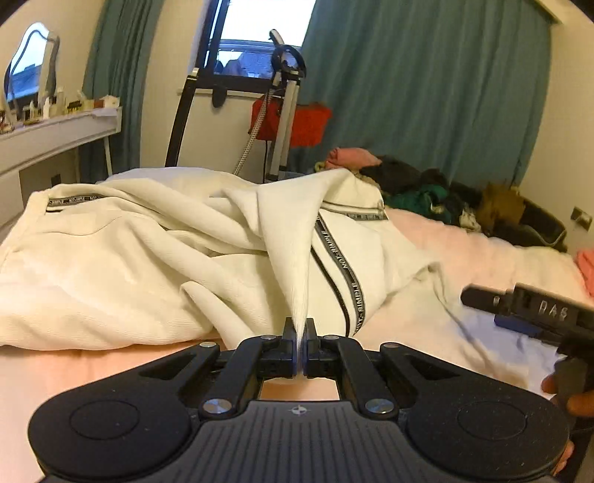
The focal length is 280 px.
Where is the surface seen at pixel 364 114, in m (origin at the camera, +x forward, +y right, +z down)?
(1.432, 0.380, -0.842)

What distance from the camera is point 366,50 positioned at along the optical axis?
1.207 m

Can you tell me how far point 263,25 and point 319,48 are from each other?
0.506 metres

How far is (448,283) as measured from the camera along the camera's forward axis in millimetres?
434

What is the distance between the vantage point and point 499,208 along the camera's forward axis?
1.298 meters

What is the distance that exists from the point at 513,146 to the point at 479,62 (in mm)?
630

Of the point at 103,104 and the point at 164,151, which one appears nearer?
the point at 103,104

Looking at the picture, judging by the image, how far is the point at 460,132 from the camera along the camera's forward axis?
1374 mm

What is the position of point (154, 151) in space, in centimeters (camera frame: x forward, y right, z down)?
(161.0, -98.5, -73.4)

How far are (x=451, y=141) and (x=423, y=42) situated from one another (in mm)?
657

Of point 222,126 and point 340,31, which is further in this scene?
point 222,126

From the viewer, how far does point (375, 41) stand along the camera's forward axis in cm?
117.0

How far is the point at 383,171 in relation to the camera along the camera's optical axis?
1282mm

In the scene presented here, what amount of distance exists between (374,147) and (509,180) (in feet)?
3.458

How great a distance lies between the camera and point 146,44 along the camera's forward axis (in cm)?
118.5

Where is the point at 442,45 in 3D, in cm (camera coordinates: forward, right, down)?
(112.2, 85.9, -128.5)

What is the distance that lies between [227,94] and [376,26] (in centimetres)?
99.3

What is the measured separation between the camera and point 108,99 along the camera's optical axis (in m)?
1.216

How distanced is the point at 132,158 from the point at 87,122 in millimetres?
553

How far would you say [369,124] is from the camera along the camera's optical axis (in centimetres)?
146.1

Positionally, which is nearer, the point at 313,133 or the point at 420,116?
the point at 313,133
